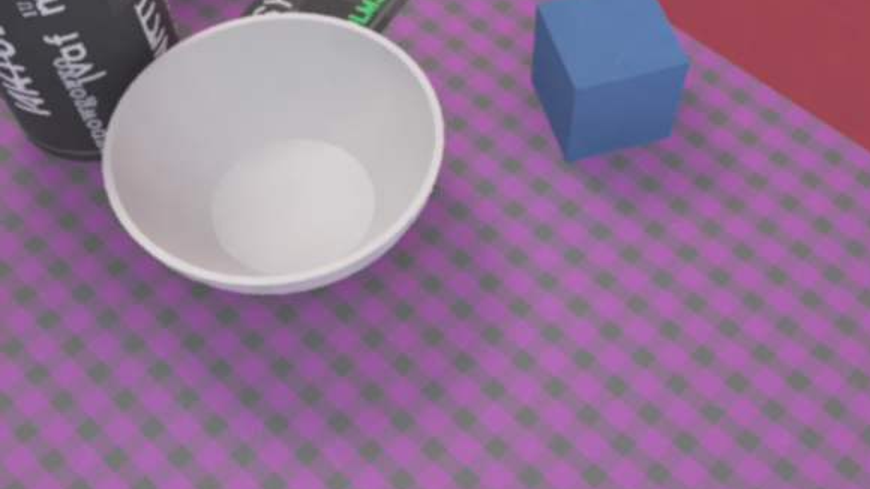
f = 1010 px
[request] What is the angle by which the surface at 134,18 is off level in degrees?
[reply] 90 deg
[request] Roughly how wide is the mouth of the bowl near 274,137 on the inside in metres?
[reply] 0.101 m
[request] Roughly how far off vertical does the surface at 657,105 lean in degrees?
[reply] 0 deg
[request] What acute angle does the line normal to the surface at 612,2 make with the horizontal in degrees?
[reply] 90 deg
